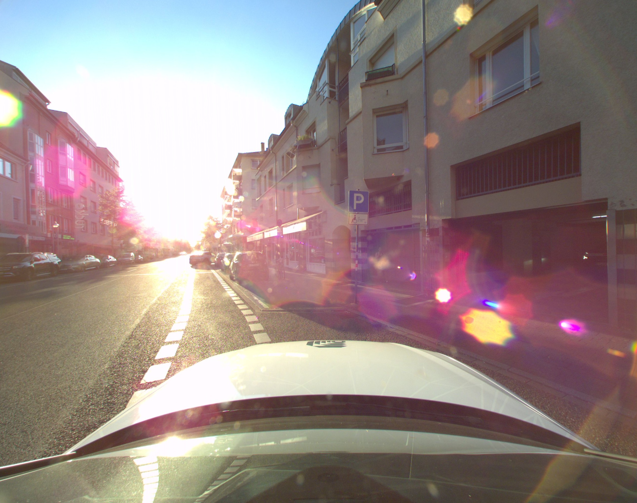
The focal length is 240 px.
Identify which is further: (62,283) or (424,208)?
(62,283)

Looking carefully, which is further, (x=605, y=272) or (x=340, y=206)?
(x=340, y=206)

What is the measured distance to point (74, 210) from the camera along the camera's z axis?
29424mm

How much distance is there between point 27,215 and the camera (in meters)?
21.3

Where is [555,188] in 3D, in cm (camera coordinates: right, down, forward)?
(487, -128, 499)

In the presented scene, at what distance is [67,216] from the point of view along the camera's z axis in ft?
92.3

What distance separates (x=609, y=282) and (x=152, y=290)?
526 inches

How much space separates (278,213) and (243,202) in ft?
59.8

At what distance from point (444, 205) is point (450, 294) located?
266cm

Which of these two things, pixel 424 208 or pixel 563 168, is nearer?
pixel 563 168

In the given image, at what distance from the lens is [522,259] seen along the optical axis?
939 cm

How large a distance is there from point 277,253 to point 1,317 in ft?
51.8

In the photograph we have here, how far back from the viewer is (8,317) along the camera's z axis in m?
5.78

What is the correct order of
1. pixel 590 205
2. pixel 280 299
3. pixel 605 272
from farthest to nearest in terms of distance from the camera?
pixel 280 299 → pixel 590 205 → pixel 605 272

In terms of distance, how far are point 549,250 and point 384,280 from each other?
7.65 metres

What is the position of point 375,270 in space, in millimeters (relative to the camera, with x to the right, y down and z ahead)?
(3193, 1200, 14575)

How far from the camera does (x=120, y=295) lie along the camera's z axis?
8539 mm

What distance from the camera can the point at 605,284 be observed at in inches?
169

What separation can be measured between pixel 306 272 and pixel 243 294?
718 cm

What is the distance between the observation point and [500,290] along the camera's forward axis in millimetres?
7669

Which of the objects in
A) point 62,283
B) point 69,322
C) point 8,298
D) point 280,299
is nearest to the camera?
point 69,322

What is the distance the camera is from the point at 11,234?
17870mm

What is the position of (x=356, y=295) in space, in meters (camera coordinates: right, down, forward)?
(1.13, 1.50, 7.98)
